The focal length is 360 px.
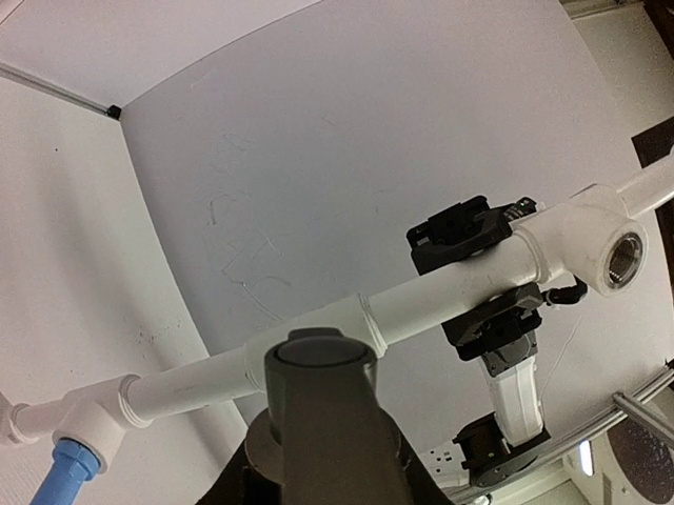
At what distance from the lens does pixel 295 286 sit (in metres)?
0.629

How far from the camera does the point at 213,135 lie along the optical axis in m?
0.626

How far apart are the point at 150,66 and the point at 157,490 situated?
692 millimetres

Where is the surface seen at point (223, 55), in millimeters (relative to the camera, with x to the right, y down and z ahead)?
(-206, -376, 617)

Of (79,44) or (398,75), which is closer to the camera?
(79,44)

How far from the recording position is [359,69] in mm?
595

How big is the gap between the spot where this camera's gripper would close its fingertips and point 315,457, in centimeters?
4.0

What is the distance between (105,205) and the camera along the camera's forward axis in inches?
19.31

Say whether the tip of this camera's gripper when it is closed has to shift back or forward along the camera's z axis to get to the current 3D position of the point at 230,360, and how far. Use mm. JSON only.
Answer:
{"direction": "forward", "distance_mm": 75}

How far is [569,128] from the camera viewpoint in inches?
21.89

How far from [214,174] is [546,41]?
2.330 ft

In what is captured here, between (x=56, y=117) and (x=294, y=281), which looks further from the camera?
(x=294, y=281)

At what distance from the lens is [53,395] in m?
0.270

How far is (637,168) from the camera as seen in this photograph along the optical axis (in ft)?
1.770

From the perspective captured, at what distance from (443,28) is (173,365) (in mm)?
759

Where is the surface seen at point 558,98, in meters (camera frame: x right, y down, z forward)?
(0.445, -0.287, 0.554)

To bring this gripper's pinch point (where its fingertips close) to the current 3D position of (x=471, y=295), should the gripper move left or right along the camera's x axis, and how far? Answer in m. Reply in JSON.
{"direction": "right", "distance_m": 0.070}

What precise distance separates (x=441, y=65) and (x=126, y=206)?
2.016 feet

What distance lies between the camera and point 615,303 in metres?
0.562

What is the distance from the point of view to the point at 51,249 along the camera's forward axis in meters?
0.348

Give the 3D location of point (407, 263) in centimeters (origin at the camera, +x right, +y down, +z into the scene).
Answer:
(13.5, 2.9, 60.8)

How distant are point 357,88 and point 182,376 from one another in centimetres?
56.7

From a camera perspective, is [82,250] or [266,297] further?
[266,297]

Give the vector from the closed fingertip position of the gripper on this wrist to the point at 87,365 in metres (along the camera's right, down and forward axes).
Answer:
(-0.280, 0.087, 0.244)

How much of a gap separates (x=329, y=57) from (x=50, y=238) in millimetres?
544
